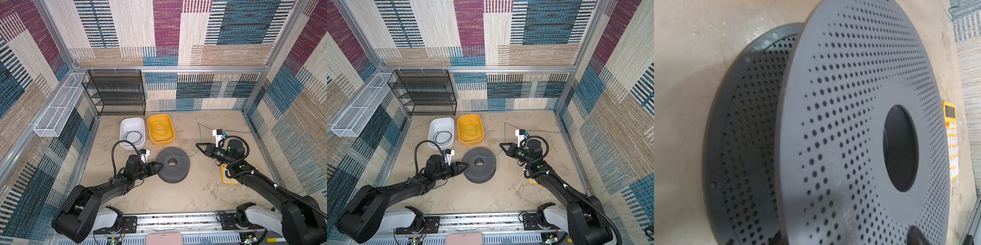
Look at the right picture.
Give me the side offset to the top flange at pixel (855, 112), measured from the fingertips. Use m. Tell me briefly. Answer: Around 0.003 m right.
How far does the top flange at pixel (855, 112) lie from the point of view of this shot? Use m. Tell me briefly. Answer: Estimated at 0.109 m.
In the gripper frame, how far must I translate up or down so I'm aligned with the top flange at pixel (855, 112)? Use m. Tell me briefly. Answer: 0.038 m up in the wrist view.
